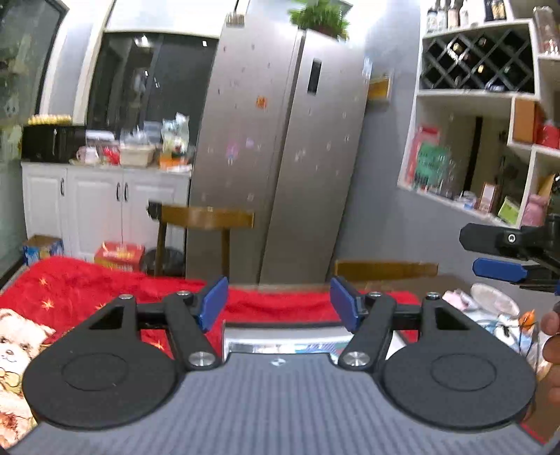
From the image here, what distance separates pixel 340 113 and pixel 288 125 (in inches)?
13.34

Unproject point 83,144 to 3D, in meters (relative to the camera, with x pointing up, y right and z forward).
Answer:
(0.588, -1.525, 1.542)

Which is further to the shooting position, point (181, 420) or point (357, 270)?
point (357, 270)

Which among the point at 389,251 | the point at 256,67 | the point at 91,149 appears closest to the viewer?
the point at 256,67

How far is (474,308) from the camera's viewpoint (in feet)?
1.976

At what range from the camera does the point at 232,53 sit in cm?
114.4

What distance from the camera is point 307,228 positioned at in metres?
1.610

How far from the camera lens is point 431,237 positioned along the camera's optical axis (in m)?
1.081

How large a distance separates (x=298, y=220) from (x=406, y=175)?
68.4 cm

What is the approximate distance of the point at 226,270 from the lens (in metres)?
1.253

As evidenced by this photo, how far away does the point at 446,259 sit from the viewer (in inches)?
38.71

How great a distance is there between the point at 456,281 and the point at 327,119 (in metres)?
1.096

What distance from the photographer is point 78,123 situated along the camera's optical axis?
1.558m

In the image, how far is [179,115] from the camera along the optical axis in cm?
172.9

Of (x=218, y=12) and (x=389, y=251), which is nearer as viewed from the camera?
(x=389, y=251)

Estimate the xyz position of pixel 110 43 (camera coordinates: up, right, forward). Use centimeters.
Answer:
(151.3, -145.2, 149.2)

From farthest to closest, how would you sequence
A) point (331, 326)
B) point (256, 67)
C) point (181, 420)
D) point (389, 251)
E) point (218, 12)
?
point (218, 12), point (389, 251), point (256, 67), point (331, 326), point (181, 420)

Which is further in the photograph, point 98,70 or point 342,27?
point 98,70

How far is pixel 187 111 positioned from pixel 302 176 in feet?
3.798

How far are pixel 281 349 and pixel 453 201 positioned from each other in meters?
1.044

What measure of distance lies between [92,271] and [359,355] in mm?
576

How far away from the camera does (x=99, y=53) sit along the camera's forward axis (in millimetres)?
1489

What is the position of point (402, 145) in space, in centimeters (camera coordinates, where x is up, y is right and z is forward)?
(41.6, 67.6, 129.7)
